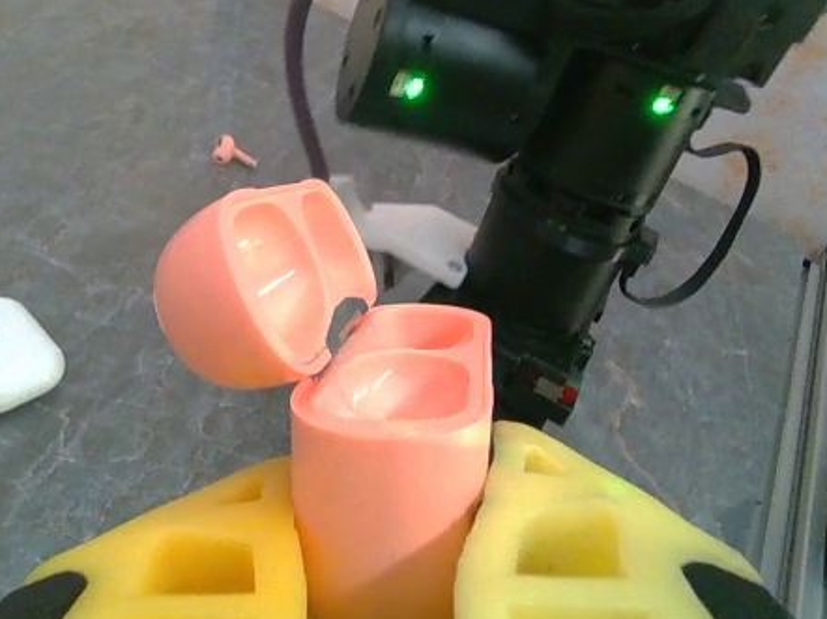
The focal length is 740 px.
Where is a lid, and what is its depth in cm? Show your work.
Position in the image: (236, 309)
Endpoints: (222, 199), (304, 376)
Span in the image = sqrt((304 - 222)^2 + (376 - 199)^2) = 195 px
Physical span: about 2.0 cm
Distance = focal length * physical span / span in the image = 740 * 2.0 / 195 = 7.6 cm
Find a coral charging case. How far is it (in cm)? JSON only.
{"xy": [305, 272], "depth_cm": 9.5}
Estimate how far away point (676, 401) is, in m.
0.43
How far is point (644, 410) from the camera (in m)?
0.42
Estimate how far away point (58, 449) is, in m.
0.31
